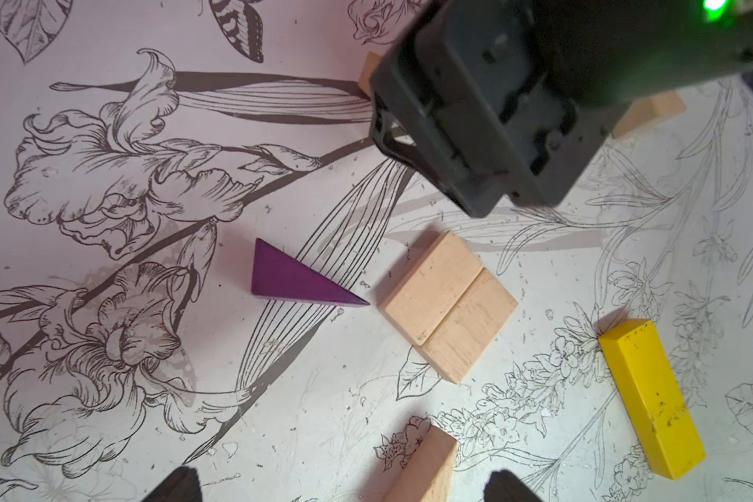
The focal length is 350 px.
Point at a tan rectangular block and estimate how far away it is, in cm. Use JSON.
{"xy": [480, 313], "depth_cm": 20.5}
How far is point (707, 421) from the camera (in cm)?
24.6
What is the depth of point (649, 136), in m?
0.26
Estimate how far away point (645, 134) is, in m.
0.26
